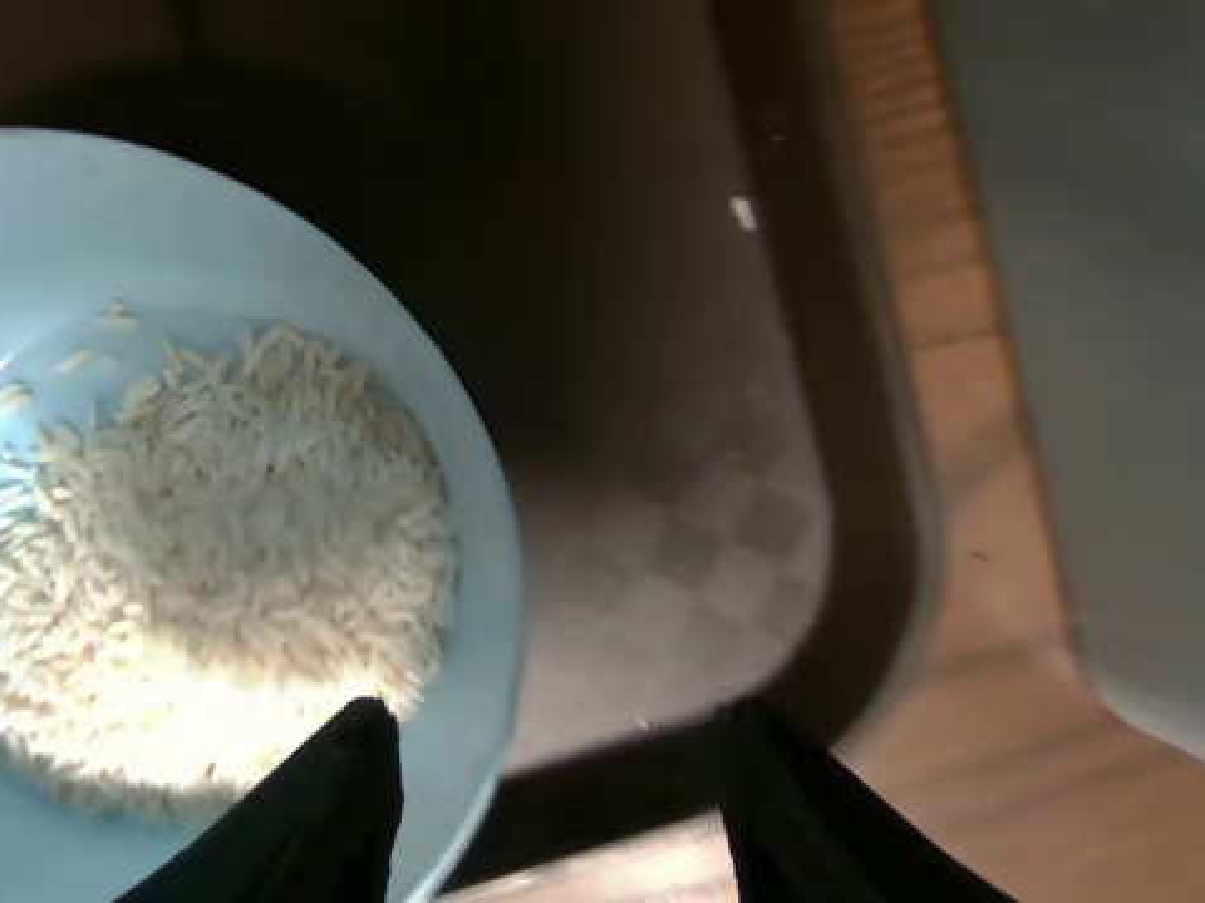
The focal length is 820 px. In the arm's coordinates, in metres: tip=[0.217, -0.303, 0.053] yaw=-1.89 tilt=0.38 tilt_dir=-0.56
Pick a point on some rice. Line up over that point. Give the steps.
Rice: pixel (194, 553)
Spot straight below the gripper: (516, 607)
Offset right in the picture ≈ -0.054 m
Offset up in the picture ≈ 0.014 m
Picture right, in the arm's axes = (cos(yaw), sin(yaw)) = (cos(-1.89), sin(-1.89)) = (-0.314, -0.949)
Picture up, in the arm's axes = (-sin(yaw), cos(yaw)) = (0.949, -0.314)
Move = offset right * picture right + offset up * picture up = -0.054 * (-0.314, -0.949) + 0.014 * (0.949, -0.314) = (0.030, 0.047) m
New position = tip + move = (0.217, -0.303) + (0.030, 0.047) = (0.247, -0.256) m
Length of the move = sqrt(0.030^2 + 0.047^2) = 0.056 m
Lined up before moving (within 0.02 m)? 0.056 >= 0.02, so no
